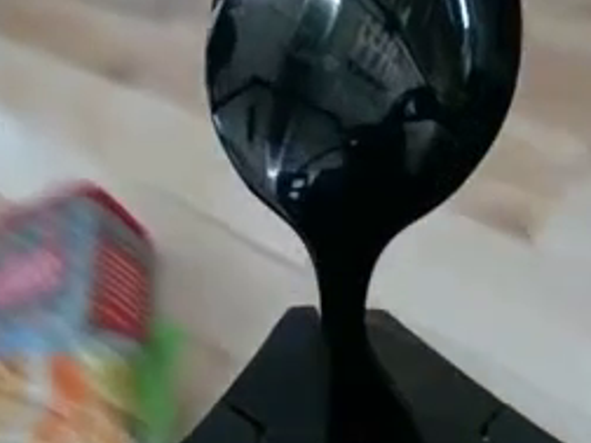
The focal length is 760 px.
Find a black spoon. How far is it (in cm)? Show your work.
Location: (364, 50)
Endpoints: (207, 55), (467, 175)
Apparent size = √((467 − 207)² + (175 − 55)²) = 286 px
Actual size ≈ 3.9 cm
Depth = focal length × actual size / apparent size = 760 × 3.9 / 286 = 10.4 cm
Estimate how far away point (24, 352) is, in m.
0.265
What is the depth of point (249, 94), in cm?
10.1
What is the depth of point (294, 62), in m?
0.098
